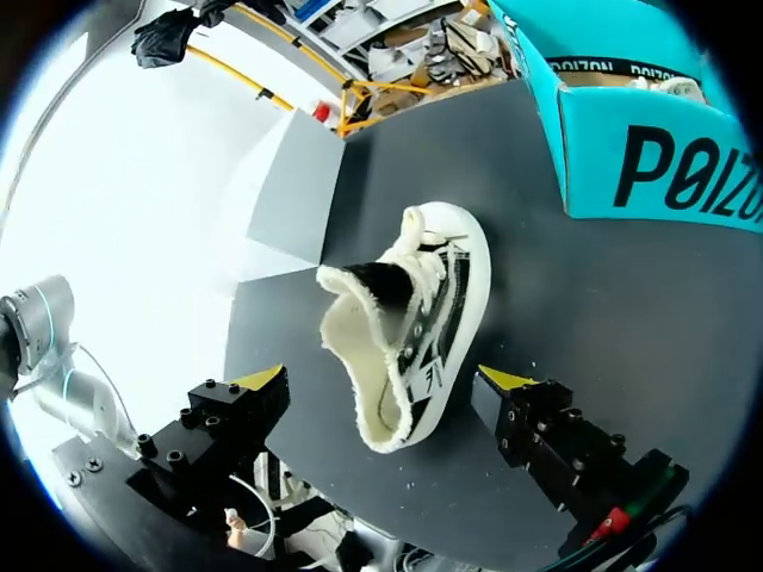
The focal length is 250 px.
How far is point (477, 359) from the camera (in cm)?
22.4
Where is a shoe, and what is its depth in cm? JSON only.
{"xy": [401, 322], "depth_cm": 17.0}
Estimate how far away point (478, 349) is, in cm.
22.7
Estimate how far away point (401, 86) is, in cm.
146.1
